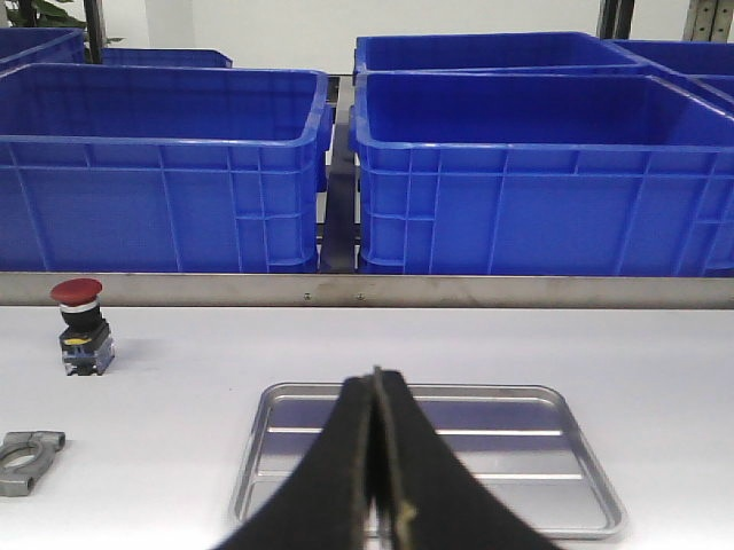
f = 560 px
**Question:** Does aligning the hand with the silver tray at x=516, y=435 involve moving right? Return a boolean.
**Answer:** True

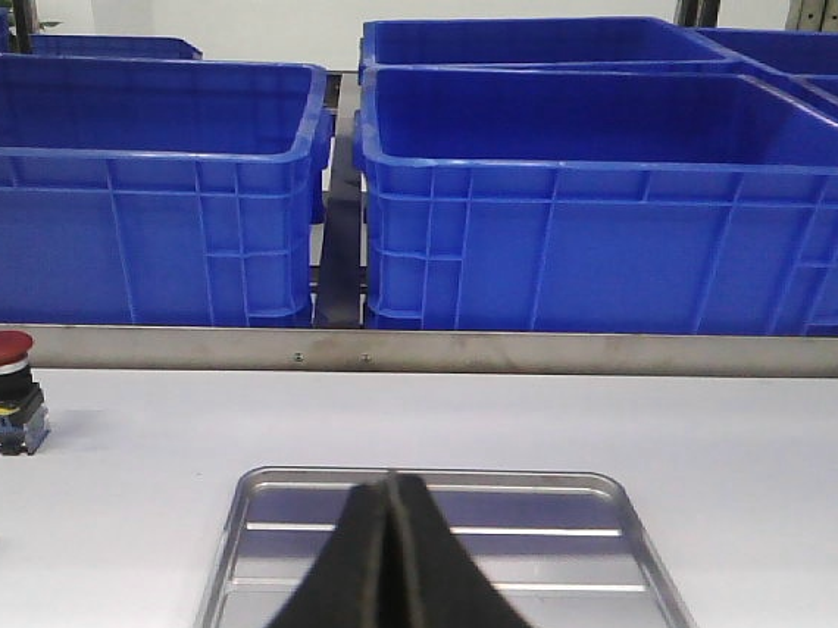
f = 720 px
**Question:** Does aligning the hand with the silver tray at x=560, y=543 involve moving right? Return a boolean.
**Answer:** True

